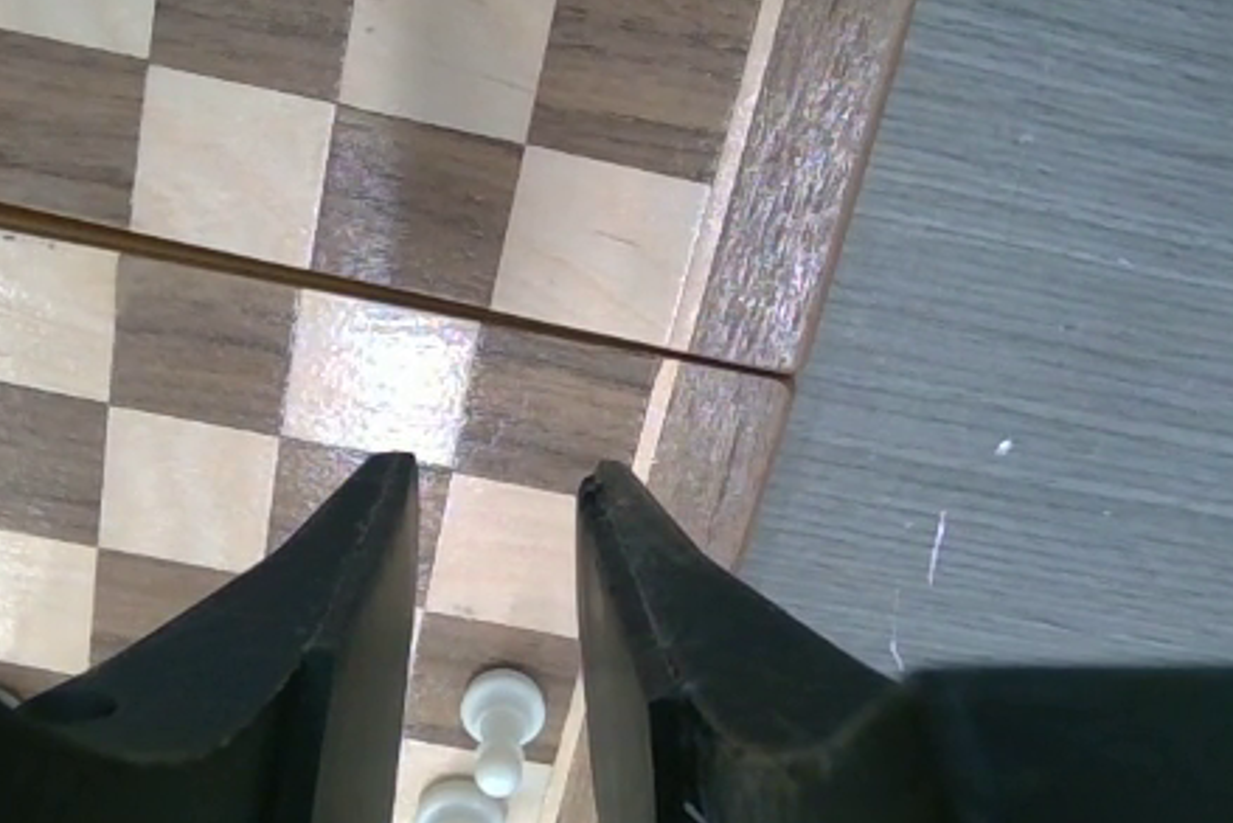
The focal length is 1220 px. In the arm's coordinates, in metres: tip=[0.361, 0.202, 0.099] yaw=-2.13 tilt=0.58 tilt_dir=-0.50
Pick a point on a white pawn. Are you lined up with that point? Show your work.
White pawn: at (498, 706)
Where the gripper would land: (507, 342)
Error right in the picture ~ -0.001 m
Error up in the picture ~ -0.072 m
Picture right, in the arm's axes = (cos(yaw), sin(yaw)) = (cos(-2.13), sin(-2.13)) = (-0.531, -0.848)
Picture up, in the arm's axes = (-sin(yaw), cos(yaw)) = (0.848, -0.531)
Move = error right * picture right + error up * picture up = -0.001 * (-0.531, -0.848) + (-0.072) * (0.848, -0.531) = (-0.061, 0.039) m
Target = tip + move = (0.361, 0.202) + (-0.061, 0.039) = (0.300, 0.241) m
Distance to move = sqrt((-0.061)**2 + 0.039**2) = 0.072 m
Lined up (within 0.02 m)? 0.072 >= 0.02, so no
